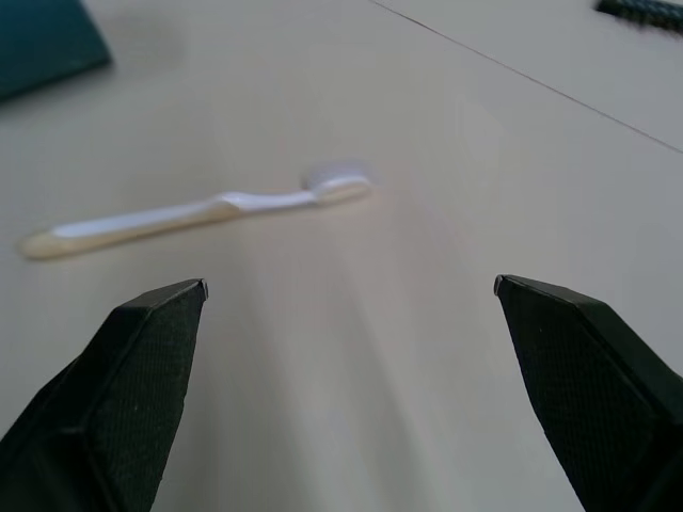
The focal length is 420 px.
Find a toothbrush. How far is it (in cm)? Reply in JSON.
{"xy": [203, 217], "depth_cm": 19.1}
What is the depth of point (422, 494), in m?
0.149
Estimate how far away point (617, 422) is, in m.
0.062
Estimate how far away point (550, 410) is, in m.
0.078
